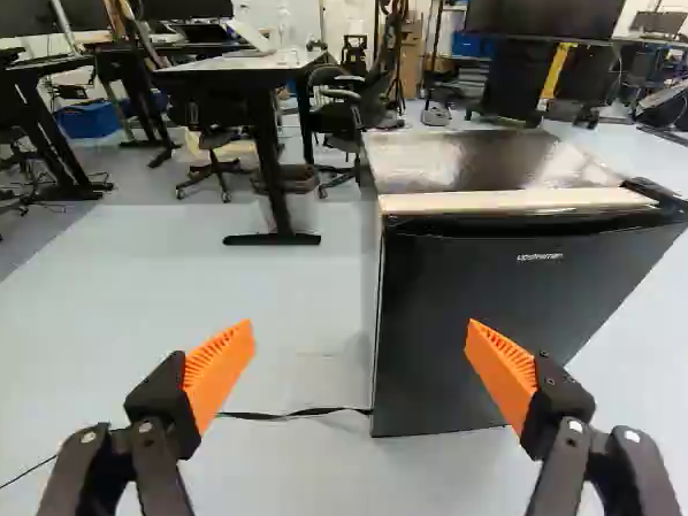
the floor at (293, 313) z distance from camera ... 122.0 cm
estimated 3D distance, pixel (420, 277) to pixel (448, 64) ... 486.2 cm
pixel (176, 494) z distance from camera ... 8.2 cm
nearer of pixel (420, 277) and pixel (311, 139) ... pixel (420, 277)
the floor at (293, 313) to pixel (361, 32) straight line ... 283.2 cm
